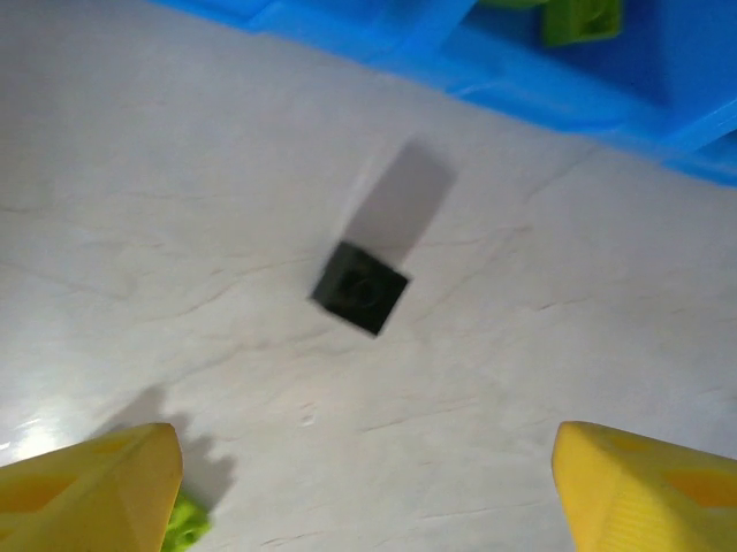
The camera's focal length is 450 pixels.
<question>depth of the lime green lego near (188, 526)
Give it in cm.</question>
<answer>Somewhere near 20.1 cm.</answer>
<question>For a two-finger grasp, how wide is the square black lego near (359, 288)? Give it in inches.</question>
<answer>Best guess: 1.4 in.</answer>
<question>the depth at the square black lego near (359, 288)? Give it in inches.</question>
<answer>It's roughly 7.7 in from the lens.</answer>
